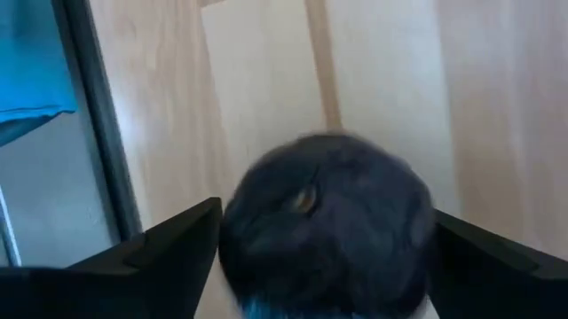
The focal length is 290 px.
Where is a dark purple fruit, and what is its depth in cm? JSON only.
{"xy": [324, 221], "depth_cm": 7.1}
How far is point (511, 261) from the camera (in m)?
0.06
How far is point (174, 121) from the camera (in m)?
0.12
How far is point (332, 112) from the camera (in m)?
0.11
